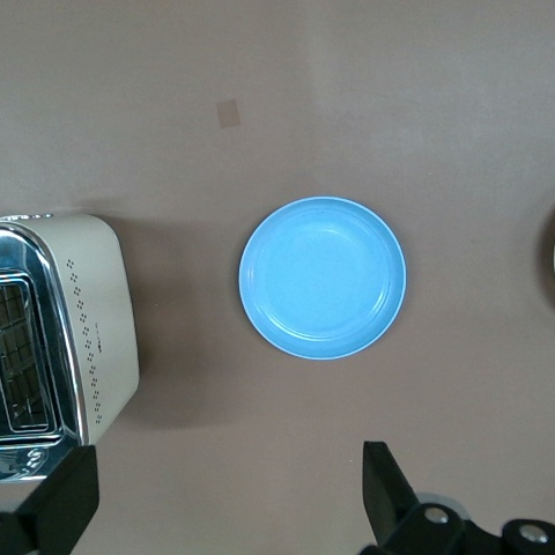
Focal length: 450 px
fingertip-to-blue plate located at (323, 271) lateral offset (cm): 8.5 right
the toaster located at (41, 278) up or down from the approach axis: up
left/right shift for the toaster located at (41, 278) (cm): 18.1 left
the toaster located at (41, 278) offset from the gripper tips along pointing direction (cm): 22.6
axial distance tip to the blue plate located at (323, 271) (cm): 38.7
